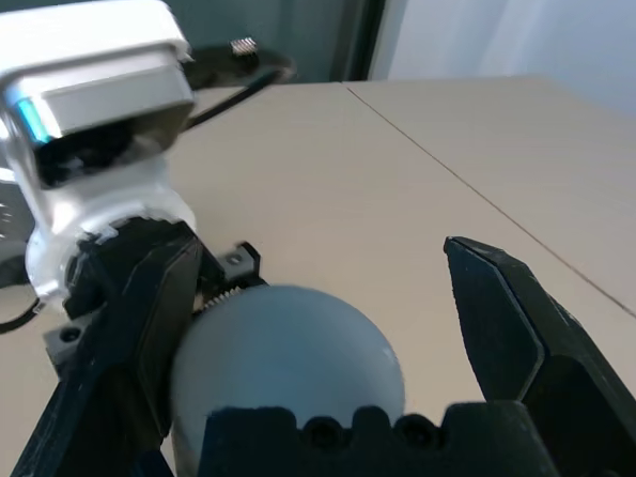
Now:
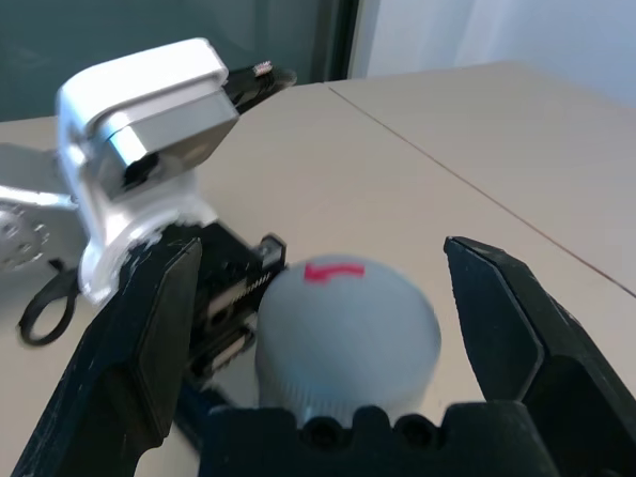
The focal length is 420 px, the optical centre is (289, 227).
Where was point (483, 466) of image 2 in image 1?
on the gripper
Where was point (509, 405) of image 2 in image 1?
on the gripper
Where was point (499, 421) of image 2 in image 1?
on the gripper
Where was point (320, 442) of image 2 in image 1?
on the gripper
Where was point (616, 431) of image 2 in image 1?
on the gripper
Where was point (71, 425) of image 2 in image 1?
on the gripper
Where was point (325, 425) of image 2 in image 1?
on the gripper
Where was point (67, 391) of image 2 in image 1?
on the gripper
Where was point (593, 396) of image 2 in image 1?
on the gripper
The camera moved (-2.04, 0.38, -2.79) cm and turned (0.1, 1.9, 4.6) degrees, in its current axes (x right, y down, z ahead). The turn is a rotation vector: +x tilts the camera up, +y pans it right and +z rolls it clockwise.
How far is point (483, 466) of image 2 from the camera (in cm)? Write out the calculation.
In image 1: it moves with the camera, so can't triangulate
Depth by eye ≈ 5.3 cm
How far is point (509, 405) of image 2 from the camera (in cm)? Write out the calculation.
In image 1: it moves with the camera, so can't triangulate
Depth by eye ≈ 6.1 cm
